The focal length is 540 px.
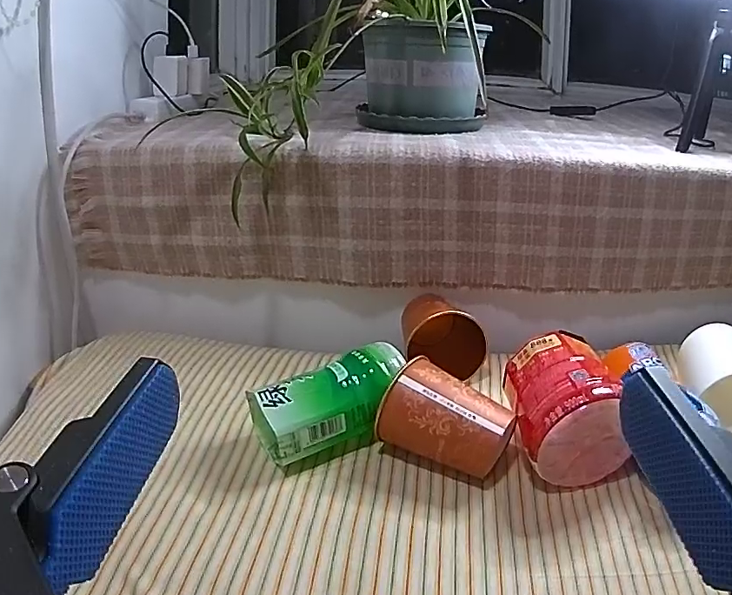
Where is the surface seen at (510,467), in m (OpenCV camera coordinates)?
(0.103, 0.127, 0.369)

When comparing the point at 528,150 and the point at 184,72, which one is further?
the point at 184,72

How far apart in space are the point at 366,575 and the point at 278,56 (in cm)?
113.5

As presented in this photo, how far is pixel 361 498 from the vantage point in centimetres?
34.8

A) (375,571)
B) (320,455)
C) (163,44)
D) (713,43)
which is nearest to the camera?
(375,571)

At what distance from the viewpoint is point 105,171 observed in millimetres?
474

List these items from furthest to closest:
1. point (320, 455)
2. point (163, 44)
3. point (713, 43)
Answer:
point (163, 44), point (713, 43), point (320, 455)

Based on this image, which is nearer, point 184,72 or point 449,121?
point 449,121

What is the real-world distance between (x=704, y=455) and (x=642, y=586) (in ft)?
0.865

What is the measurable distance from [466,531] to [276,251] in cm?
30.2

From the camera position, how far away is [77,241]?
1.672 feet

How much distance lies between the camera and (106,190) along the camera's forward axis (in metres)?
0.482

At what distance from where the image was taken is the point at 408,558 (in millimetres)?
302

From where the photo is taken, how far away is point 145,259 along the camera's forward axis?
514mm

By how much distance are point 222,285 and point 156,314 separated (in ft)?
0.292

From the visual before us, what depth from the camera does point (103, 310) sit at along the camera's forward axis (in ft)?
1.802

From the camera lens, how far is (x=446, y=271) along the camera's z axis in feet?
1.620

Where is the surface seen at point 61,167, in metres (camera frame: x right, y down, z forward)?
(-0.315, -0.121, 0.474)

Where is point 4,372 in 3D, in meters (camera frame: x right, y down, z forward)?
(-0.344, 0.085, 0.426)

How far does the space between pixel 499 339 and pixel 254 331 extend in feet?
0.815

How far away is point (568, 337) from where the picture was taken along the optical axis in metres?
0.382

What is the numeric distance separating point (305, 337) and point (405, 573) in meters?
0.294

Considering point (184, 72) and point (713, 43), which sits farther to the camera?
point (184, 72)
